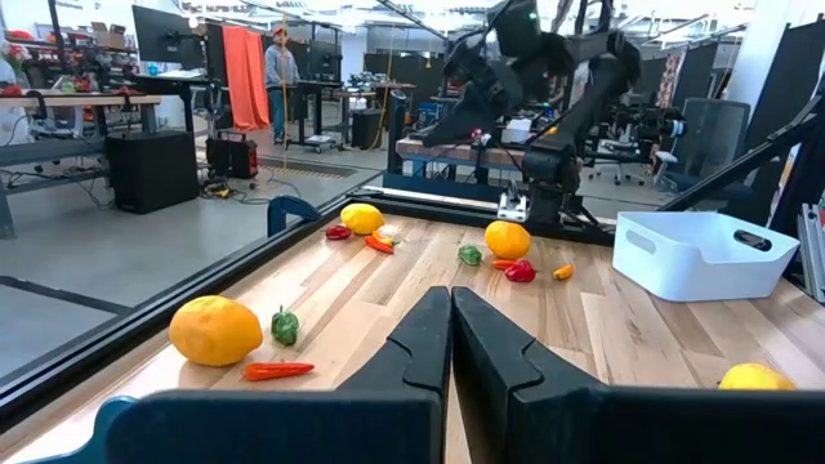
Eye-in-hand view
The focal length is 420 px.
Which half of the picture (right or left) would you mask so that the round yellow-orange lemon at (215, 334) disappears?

Left

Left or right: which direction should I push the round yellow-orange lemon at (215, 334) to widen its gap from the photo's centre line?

Left

